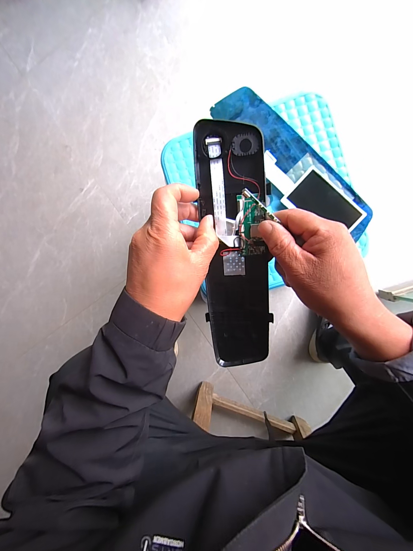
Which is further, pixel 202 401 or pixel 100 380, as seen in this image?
pixel 202 401

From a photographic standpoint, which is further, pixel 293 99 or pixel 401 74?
pixel 401 74

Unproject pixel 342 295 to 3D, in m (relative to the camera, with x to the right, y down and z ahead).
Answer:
(0.123, 0.018, 0.212)

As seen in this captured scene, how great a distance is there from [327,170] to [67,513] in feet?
1.623

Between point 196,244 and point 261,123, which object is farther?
point 261,123

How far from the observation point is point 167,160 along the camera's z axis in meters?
0.359

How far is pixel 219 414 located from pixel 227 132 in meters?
0.907

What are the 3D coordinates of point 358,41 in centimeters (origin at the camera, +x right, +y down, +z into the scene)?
(64.0, -98.6, 98.8)

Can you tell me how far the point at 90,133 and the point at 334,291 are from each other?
3.097ft

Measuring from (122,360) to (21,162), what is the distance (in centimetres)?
98.6

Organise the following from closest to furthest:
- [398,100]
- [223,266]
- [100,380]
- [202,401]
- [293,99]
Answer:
1. [100,380]
2. [223,266]
3. [293,99]
4. [202,401]
5. [398,100]

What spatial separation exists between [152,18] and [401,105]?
1.108 meters

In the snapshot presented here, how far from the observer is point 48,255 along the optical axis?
86.7 centimetres

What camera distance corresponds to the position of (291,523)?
6.52 inches

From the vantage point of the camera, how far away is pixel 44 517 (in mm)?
211

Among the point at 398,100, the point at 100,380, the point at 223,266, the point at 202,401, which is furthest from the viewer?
the point at 398,100

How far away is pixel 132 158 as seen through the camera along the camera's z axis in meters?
0.825

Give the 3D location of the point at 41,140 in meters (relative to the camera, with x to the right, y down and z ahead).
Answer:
(-0.581, -0.477, 0.828)

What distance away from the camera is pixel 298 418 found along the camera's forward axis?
2.691ft

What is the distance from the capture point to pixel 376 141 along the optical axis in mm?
1198

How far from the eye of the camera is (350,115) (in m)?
1.238

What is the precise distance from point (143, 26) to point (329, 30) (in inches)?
31.78

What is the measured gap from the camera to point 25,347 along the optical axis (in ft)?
2.936
